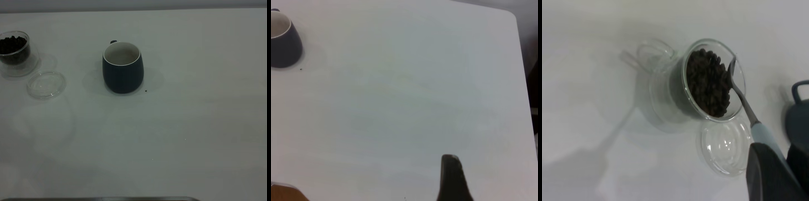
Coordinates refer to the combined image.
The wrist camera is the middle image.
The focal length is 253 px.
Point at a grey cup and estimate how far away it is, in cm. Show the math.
Pixel: (283, 40)
Endpoints: (286, 16), (286, 67)
Span in pixels = 67 - 16 = 51 px
Real span ≈ 10.4 cm
Distance = focal length · real span / span in pixels = 253 · 10.4 / 51 = 51.6 cm
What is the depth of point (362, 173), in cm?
45.6
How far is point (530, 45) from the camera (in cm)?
84.0
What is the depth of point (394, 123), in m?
0.509
